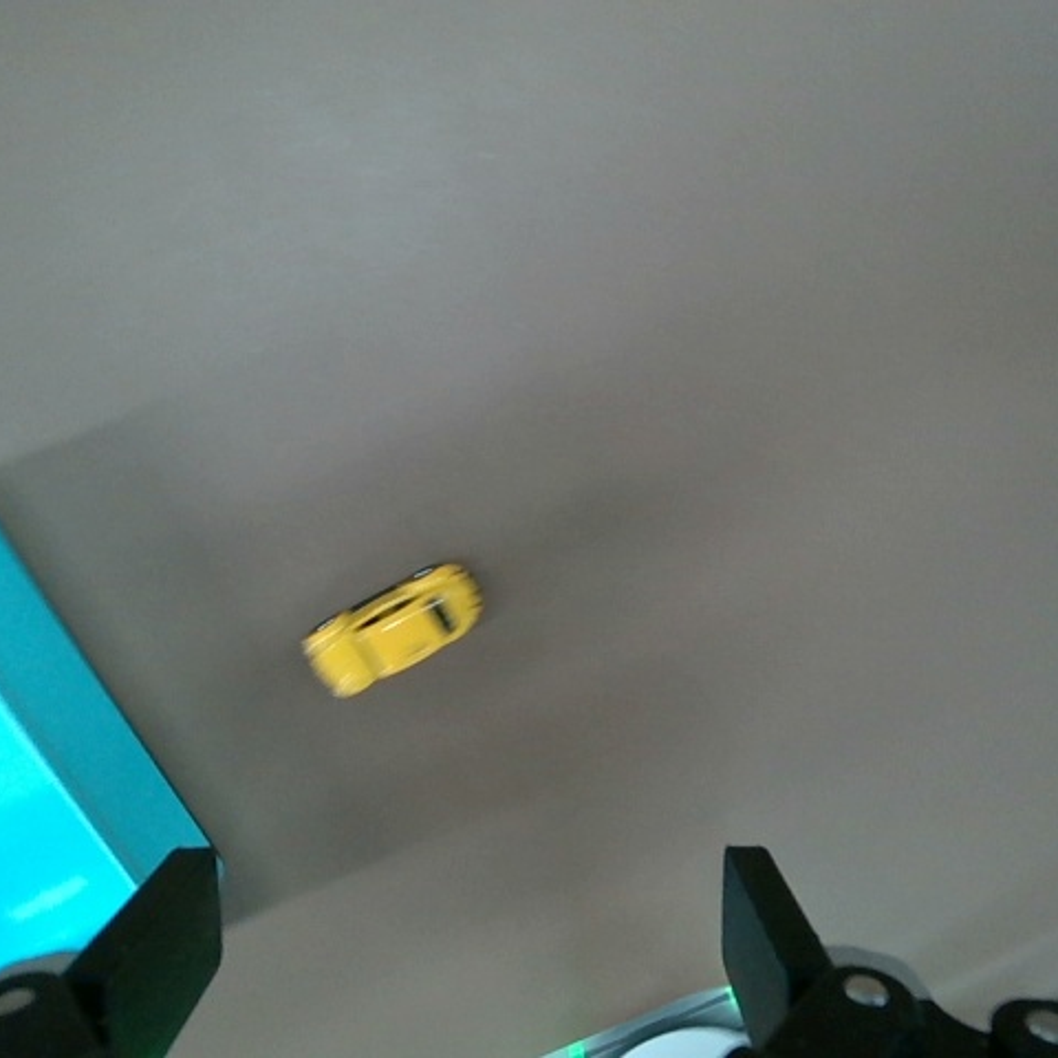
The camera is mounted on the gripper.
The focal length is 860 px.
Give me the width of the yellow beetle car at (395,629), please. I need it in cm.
About 4.7 cm
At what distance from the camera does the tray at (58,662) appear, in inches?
About 19.5 in
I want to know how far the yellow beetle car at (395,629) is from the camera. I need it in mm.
About 499 mm
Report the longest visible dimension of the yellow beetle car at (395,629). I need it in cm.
About 11.3 cm
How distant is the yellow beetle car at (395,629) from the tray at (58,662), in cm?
About 19.8 cm
